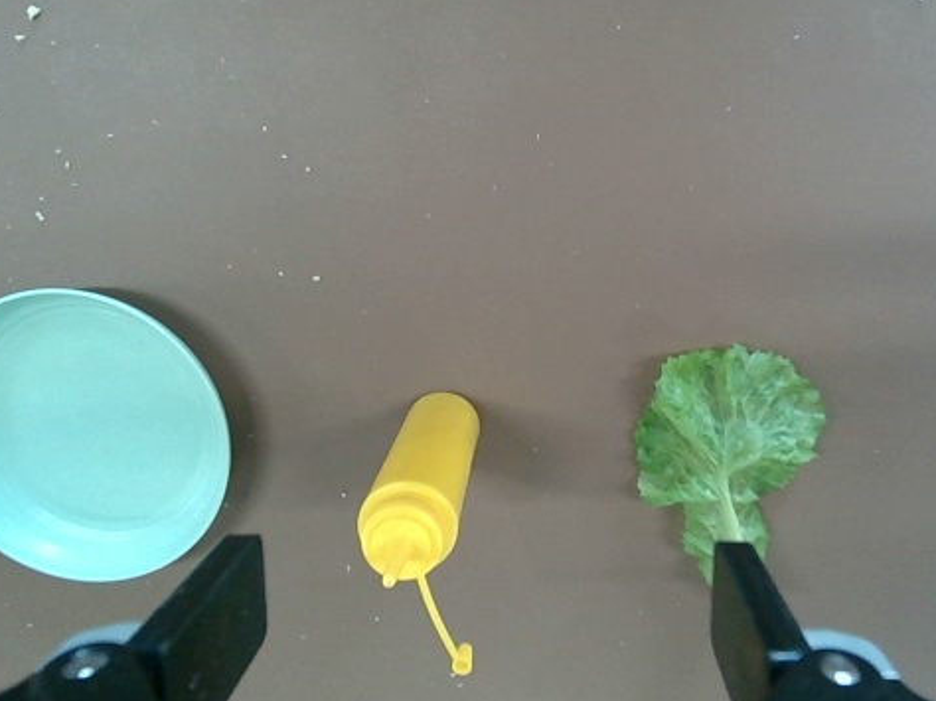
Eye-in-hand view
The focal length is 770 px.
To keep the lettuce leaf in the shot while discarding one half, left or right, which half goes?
Left

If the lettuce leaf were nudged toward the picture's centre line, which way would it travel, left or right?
Left

